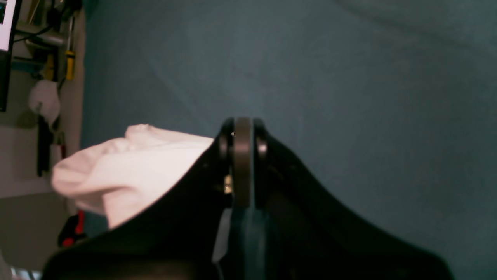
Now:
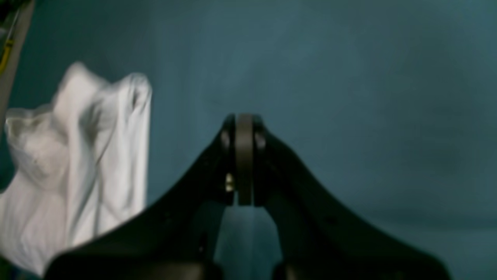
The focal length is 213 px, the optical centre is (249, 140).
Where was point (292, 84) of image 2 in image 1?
[351, 81]
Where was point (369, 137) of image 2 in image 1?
[491, 168]
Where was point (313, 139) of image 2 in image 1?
[386, 162]
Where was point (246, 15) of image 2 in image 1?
out of view
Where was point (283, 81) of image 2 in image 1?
[338, 76]
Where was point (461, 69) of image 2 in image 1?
out of view
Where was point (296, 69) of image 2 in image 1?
[357, 57]
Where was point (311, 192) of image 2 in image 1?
on the gripper
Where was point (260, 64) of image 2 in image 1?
[303, 55]
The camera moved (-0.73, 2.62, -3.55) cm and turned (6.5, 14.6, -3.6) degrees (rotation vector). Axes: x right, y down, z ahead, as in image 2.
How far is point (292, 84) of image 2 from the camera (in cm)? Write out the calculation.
Match in image 1: (351, 81)
Lens distortion: small
Without the rotation = (351, 81) rotated by (-6.5, -14.6, 3.6) degrees = (291, 114)
Disparity in y = 114 - 84 = 30 px
Pixels from centre = 114 - 140 = -26 px
Depth = (focal length * move down - pixels from centre * move ahead) / disparity = (213 * 2.62 - (-26) * (-3.55)) / 30 = (558.06 - 92.3) / 30 = 465.76 / 30 = 15.5 cm
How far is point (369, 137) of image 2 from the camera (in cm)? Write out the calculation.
Match in image 1: (491, 168)
Lens distortion: too large to triangulate
Depth by eye ~ 12.8 cm
